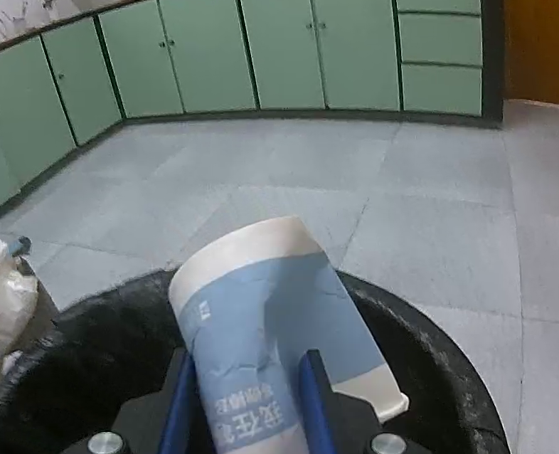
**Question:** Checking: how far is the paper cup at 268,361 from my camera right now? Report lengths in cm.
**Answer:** The depth is 10.3 cm.

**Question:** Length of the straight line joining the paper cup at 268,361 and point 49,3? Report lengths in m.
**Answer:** They're about 3.009 m apart.

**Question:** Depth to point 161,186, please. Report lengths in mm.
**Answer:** About 1710 mm.

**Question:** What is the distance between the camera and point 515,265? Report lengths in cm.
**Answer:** Looks like 101.7 cm.

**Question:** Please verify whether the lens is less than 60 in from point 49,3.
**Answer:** No

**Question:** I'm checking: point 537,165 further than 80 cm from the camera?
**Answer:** Yes

